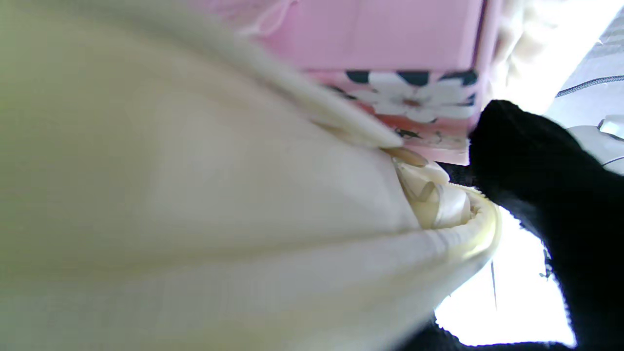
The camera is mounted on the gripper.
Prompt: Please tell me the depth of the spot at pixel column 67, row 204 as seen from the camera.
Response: 52 mm

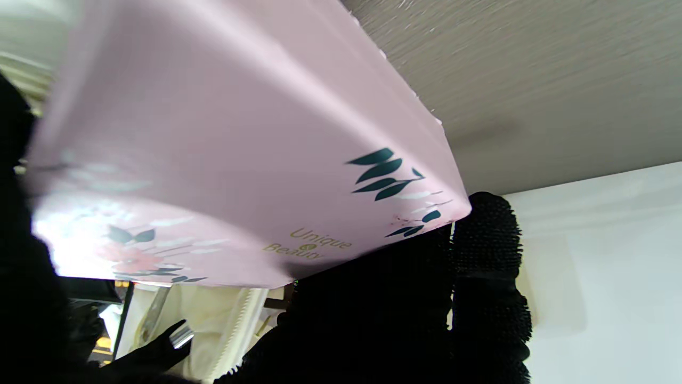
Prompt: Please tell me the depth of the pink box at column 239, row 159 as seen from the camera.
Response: 58 mm

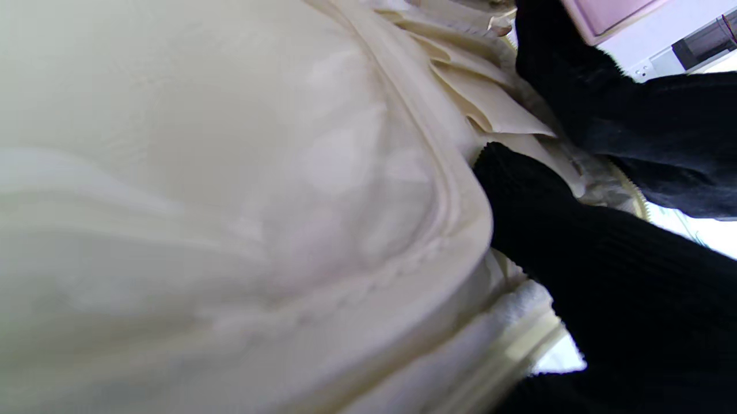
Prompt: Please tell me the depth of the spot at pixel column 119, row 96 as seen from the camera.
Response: 68 mm

